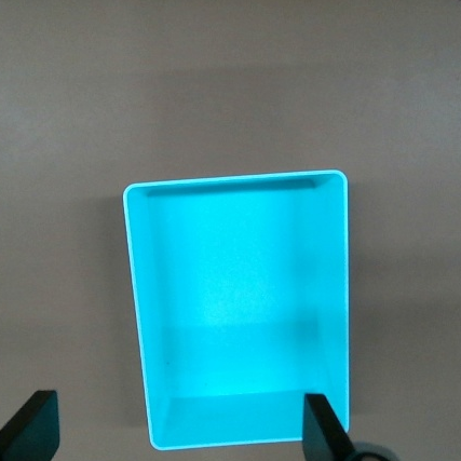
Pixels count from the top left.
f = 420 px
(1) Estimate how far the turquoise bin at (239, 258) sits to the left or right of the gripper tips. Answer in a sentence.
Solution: The lateral offset of the turquoise bin from the gripper fingertips is 5cm right.
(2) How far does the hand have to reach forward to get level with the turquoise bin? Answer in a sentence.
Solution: Projected onto the approach axis, the distance from the fingertips to the turquoise bin comes to 38cm.
